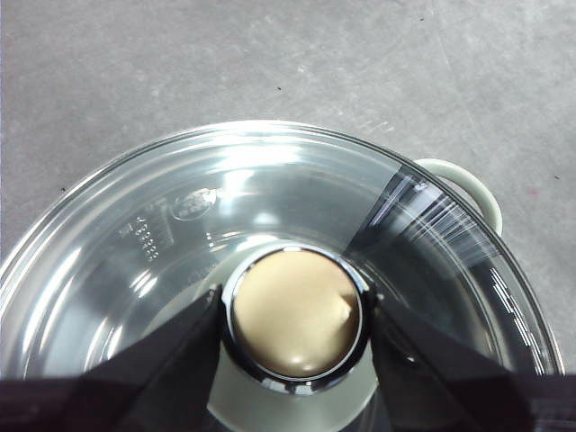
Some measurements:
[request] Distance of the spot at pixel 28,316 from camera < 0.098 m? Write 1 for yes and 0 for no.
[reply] 0
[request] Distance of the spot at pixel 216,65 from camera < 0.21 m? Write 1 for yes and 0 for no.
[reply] 0
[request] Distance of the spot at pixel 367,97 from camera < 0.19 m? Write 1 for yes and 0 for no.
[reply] 0
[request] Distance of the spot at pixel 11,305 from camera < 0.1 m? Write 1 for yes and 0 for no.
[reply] 0
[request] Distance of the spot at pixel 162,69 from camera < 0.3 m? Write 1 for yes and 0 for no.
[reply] 0
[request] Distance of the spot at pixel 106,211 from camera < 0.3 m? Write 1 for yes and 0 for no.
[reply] 1
